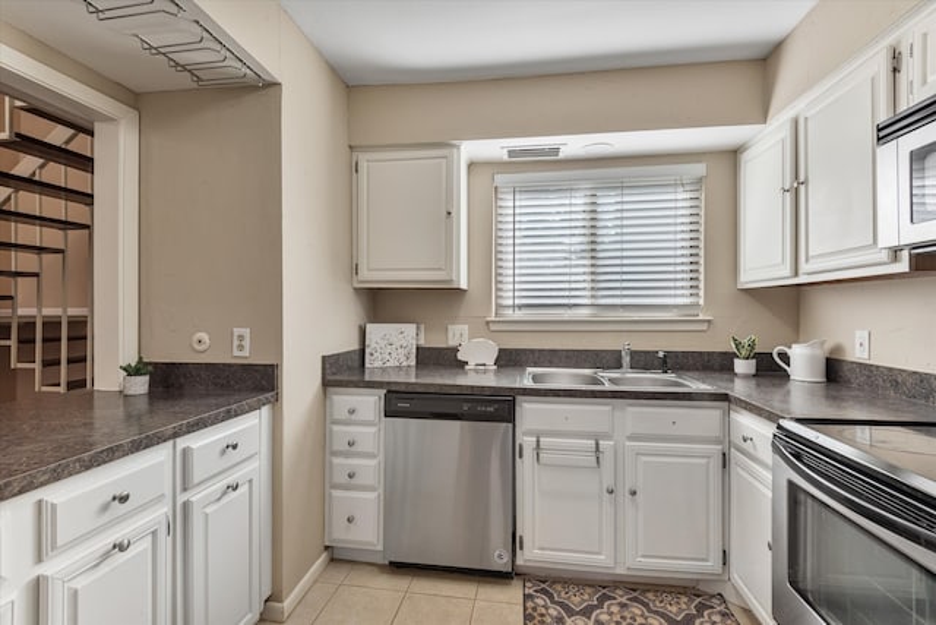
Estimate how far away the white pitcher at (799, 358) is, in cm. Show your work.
Edges: (772, 356), (827, 356)
Actual size ≈ 25.0 cm
Size in pixels = 827 - 772 = 55 px
Focal length ≈ 480 px
Depth = focal length × actual size / size in pixels = 480 × 25.0 / 55 = 218.2 cm
